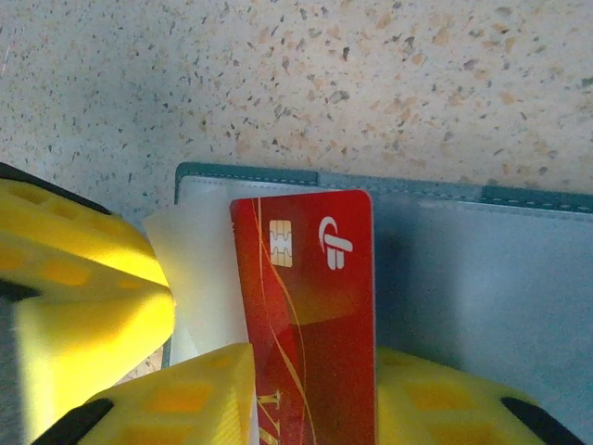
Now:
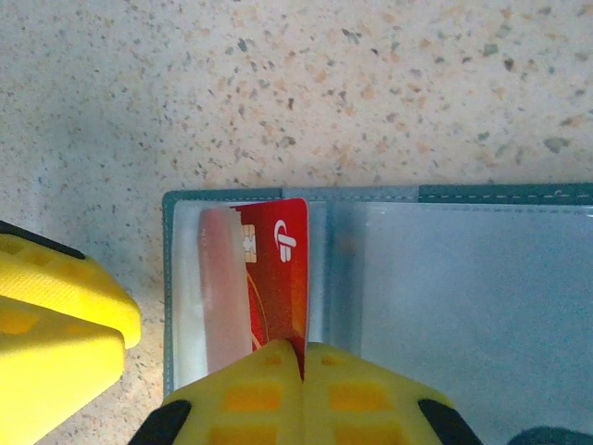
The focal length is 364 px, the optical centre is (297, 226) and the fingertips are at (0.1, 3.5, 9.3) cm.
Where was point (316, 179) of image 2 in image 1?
[372, 139]
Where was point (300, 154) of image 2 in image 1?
[354, 110]
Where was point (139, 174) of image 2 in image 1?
[161, 138]
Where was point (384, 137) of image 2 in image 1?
[460, 89]
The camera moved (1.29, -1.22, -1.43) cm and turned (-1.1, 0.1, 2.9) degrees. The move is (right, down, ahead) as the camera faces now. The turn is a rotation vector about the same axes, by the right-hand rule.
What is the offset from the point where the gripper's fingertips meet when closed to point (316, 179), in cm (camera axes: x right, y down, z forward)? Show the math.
In image 1: (372, 139)
Lens distortion: small
Without the rotation = (372, 139) rotated by (1.1, -0.1, -2.9) degrees = (367, 128)
Disparity in x = 367 - 316 = 51 px
Pixels from centre = 367 - 297 = 70 px
Depth = (focal length * move right - pixels from centre * move ahead) / disparity = (364 * 1.29 - 70 * (-1.43)) / 51 = (469.56 - (-100.1)) / 51 = 569.66 / 51 = 11.2 cm
Right of the camera = (x - centre x) * depth / focal length = (316 - 297) * 11.2 / 364 = 0.6 cm
Down from the camera = (y - centre y) * depth / focal length = (179 - 226) * 11.2 / 364 = -1.4 cm
Offset = (right, down, depth) - fingertips = (0.6, -1.4, 11.2) - (0.1, 3.5, 9.3) = (0.5, -4.9, 1.9) cm
Between the fingers? no
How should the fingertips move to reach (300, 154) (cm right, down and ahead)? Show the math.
In image 1: (354, 110)
Lens distortion: small
Without the rotation = (354, 110) rotated by (1.1, -0.1, -2.9) degrees = (348, 100)
Disparity in y = 100 - 154 = -54 px
Pixels from centre = 100 - 226 = -126 px
Depth = (focal length * move down - pixels from centre * move ahead) / disparity = (364 * (-1.22) - (-126) * (-1.43)) / (-54) = (-444.08 - 180.18) / (-54) = -624.26 / (-54) = 11.6 cm
Right of the camera = (x - centre x) * depth / focal length = (300 - 297) * 11.6 / 364 = 0.1 cm
Down from the camera = (y - centre y) * depth / focal length = (154 - 226) * 11.6 / 364 = -2.3 cm
Offset = (right, down, depth) - fingertips = (0.1, -2.3, 11.6) - (0.1, 3.5, 9.3) = (0.0, -5.8, 2.3) cm
Between the fingers? no
